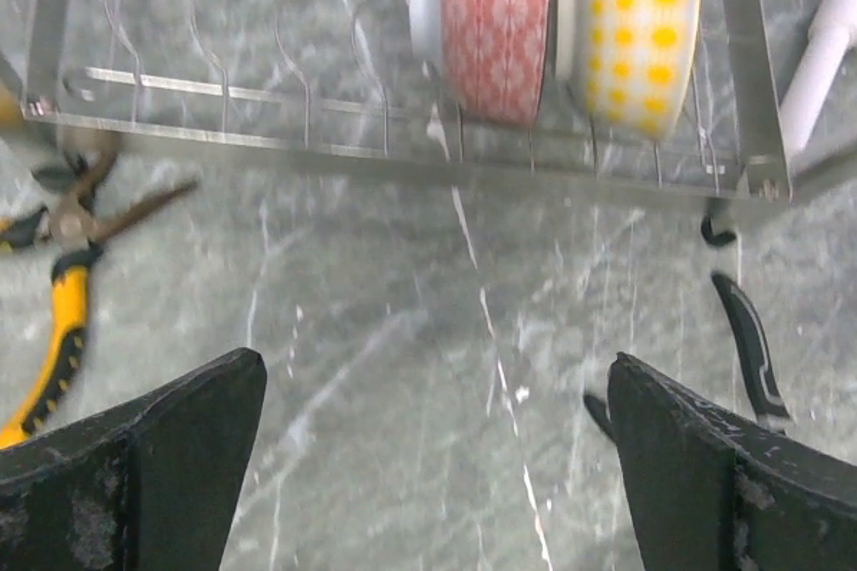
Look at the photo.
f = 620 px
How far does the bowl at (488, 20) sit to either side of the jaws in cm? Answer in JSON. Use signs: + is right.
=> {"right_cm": 1.6}
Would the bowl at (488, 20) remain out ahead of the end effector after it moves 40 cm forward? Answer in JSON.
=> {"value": false}
